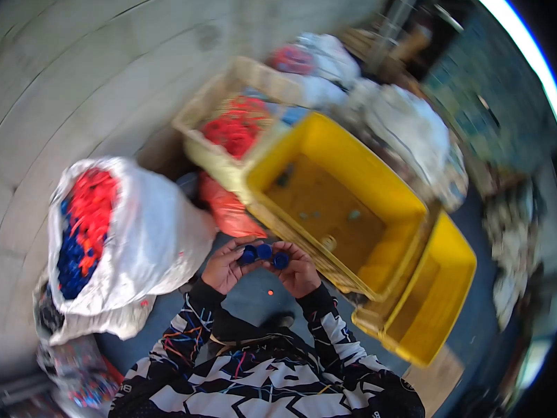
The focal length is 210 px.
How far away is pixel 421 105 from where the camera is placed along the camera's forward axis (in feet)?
2.575

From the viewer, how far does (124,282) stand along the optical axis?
1.602 feet

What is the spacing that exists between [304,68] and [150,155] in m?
1.180

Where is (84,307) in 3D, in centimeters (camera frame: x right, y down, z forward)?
(-57.8, 30.6, 39.1)

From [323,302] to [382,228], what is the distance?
2.647 ft

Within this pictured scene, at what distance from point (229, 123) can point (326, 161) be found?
18.11 inches

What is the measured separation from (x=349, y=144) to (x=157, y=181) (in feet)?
2.482

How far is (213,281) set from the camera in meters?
0.376

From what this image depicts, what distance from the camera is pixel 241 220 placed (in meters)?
1.266

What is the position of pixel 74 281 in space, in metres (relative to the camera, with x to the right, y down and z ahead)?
(-0.665, 0.247, 0.427)

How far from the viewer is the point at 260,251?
1.400 feet

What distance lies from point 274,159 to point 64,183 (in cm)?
74.9

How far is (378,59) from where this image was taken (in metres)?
1.974

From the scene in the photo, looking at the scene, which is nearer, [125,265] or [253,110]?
[125,265]

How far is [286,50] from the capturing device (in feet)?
4.013

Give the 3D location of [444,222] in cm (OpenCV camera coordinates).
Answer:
(76.5, 5.9, 75.8)

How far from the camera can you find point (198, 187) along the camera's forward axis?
4.088 ft

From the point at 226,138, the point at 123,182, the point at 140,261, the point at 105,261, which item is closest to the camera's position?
the point at 105,261

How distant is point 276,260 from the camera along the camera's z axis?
0.438 m

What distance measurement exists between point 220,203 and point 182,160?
0.350 metres

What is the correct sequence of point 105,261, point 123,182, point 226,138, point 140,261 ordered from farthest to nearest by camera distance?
1. point 226,138
2. point 140,261
3. point 123,182
4. point 105,261

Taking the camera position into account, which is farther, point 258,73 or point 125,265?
point 258,73

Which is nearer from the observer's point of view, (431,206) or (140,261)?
(140,261)
